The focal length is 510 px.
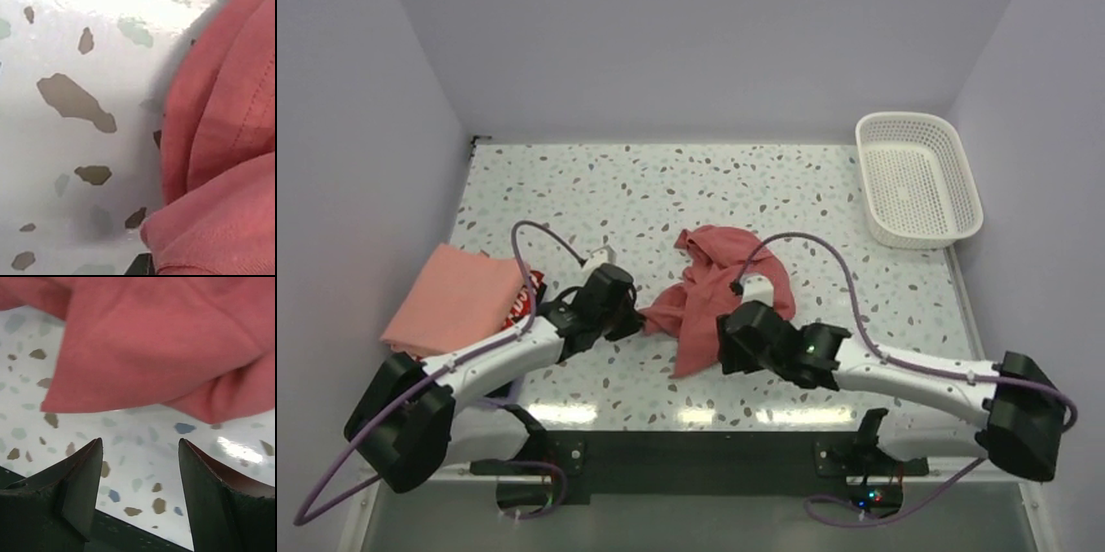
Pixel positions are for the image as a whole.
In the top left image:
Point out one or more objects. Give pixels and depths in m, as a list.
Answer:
- pinched hem (193, 258): 0.121 m

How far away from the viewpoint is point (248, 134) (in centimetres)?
16.7

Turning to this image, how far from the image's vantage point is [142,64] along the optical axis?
186mm

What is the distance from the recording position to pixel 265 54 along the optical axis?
6.55 inches

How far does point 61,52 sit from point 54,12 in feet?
0.042

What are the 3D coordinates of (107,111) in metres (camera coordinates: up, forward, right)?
(0.009, 0.184, -0.010)

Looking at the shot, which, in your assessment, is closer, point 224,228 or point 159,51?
point 224,228

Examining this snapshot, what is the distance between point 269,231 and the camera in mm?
130

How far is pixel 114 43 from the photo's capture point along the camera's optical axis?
18.1 cm

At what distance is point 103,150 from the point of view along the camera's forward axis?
186mm

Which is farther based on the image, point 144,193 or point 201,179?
point 144,193

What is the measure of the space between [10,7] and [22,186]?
5.9cm

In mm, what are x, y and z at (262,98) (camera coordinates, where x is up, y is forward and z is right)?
(13, 166, 41)

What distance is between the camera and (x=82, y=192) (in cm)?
18.6

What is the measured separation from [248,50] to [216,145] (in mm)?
33

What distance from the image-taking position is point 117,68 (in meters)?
0.183

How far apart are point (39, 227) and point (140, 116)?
54 mm
